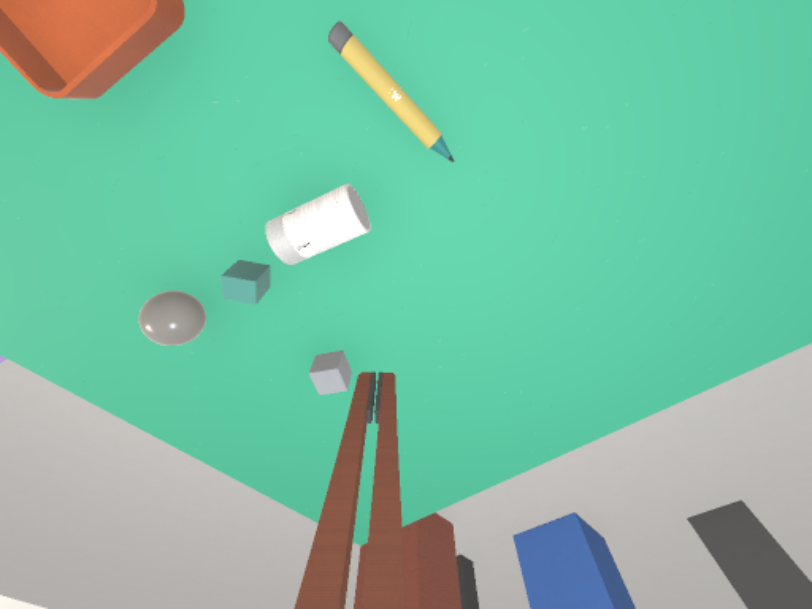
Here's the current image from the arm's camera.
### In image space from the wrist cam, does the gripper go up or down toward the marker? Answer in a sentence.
Nudge it up.

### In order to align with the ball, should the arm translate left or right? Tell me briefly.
Hmm, left.

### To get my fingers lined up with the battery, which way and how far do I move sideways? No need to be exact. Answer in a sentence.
I'd say 5 centimetres to the left.

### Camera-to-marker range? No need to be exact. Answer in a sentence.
I'd say 19 centimetres.

